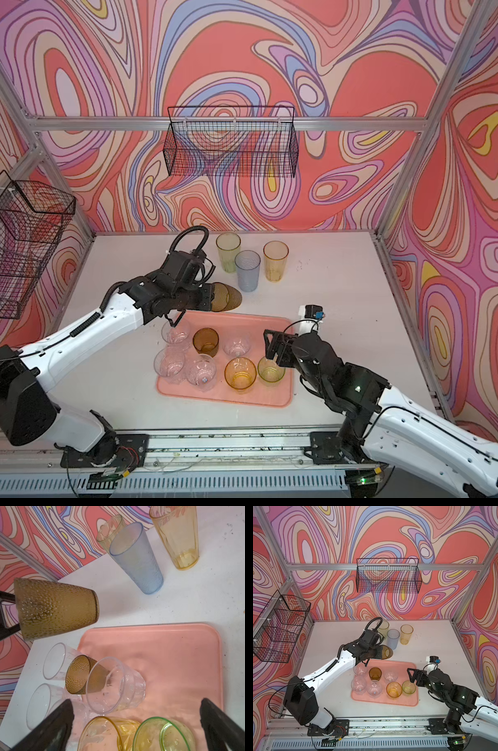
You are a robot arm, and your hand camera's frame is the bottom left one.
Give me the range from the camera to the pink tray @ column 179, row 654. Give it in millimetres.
Its depth is about 260 mm.
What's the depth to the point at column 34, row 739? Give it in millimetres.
Its depth is about 67 mm.
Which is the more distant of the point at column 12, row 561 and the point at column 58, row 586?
Probably the point at column 12, row 561.
